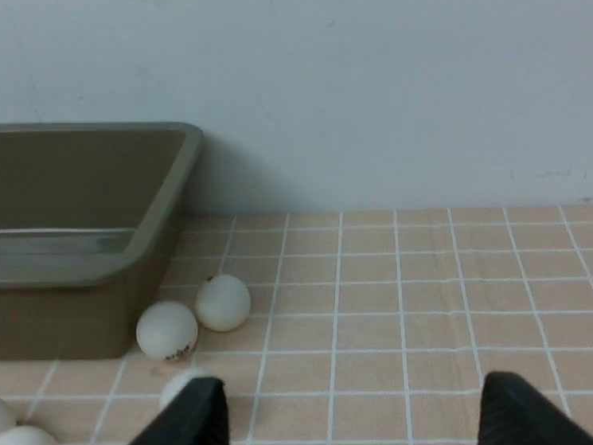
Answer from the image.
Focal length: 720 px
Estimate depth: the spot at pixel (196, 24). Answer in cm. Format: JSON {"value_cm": 58.6}
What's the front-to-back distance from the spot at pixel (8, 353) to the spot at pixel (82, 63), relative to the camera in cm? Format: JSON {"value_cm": 11.0}
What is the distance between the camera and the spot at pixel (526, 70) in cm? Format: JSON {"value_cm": 57.8}
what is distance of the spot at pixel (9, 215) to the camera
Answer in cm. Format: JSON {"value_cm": 67.1}
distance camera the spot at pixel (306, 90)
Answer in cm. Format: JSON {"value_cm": 60.6}
